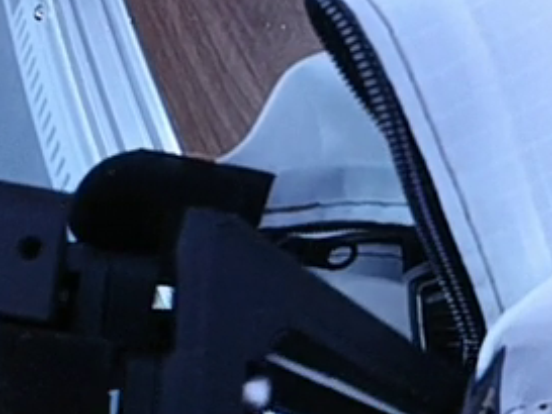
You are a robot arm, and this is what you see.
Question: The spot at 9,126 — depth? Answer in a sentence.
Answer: From where the picture was taken, the spot at 9,126 is about 466 millimetres away.

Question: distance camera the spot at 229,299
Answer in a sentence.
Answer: From where the picture was taken, the spot at 229,299 is about 92 millimetres away.

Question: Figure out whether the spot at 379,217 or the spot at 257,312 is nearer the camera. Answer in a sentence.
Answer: From the camera's viewpoint, the closer of the spot at 257,312 and the spot at 379,217 is the spot at 257,312.

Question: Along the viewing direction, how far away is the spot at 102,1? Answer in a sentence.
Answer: The distance between the lens and the spot at 102,1 is 355 millimetres.

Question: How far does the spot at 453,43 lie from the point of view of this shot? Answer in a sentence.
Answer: The spot at 453,43 has a depth from the camera of 111 millimetres.

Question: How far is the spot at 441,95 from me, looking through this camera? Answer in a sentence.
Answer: From the look of it, the spot at 441,95 is 109 millimetres from the camera.

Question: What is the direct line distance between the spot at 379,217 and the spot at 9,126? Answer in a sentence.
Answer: The distance of the spot at 379,217 from the spot at 9,126 is about 398 millimetres.

